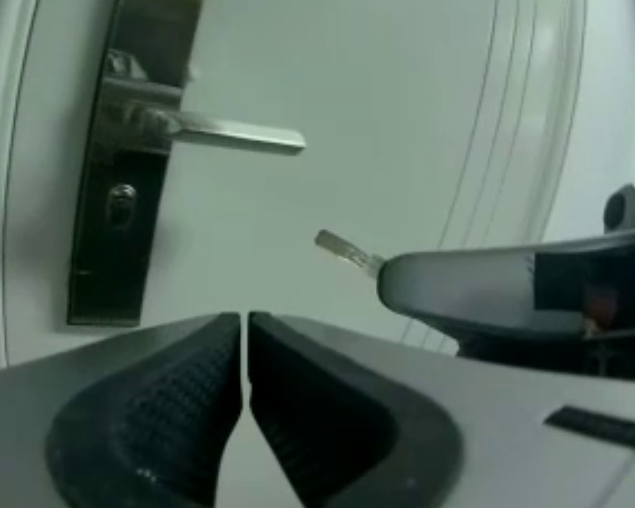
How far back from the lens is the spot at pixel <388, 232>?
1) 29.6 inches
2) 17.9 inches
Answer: 2
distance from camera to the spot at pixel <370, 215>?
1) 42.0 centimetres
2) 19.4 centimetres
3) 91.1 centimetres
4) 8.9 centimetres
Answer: 1
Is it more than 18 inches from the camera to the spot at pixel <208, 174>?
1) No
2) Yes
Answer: 1
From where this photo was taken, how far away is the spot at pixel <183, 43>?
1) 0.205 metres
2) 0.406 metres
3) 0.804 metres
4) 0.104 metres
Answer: 1
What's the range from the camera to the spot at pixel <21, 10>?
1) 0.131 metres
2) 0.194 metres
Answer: 1
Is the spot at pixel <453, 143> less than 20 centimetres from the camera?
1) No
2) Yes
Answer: 1
